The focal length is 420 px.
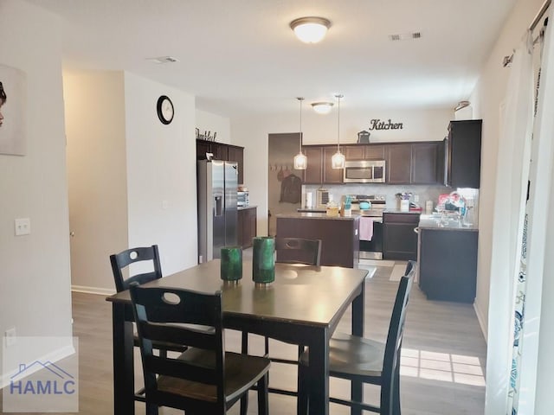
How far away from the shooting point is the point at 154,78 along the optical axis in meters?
5.20

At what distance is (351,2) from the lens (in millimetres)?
3018

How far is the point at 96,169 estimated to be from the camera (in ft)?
16.3

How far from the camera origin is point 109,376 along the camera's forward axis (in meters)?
2.99

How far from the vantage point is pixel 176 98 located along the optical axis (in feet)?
19.2

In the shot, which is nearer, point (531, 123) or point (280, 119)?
point (531, 123)

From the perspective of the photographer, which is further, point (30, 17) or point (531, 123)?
point (30, 17)

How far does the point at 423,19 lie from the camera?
11.0 feet

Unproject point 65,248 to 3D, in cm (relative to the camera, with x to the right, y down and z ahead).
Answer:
(-169, 33, 338)

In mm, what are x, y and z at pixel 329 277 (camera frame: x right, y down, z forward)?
(299, 402, 2420)

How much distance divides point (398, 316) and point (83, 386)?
2.22 m

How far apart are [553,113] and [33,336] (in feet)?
11.4

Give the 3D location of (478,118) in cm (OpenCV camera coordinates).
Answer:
(243, -108, 512)

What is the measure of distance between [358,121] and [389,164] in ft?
3.50

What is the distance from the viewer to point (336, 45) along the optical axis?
13.0ft

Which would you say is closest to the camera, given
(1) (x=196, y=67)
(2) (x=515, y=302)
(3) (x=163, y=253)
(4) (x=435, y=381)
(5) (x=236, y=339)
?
(2) (x=515, y=302)

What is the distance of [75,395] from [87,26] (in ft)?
9.27

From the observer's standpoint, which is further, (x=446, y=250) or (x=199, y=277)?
(x=446, y=250)

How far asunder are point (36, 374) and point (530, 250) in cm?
323

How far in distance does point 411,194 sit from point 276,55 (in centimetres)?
444

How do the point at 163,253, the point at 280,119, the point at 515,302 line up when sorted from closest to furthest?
the point at 515,302, the point at 163,253, the point at 280,119

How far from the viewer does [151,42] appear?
3.91 m

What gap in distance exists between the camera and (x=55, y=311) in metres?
3.31
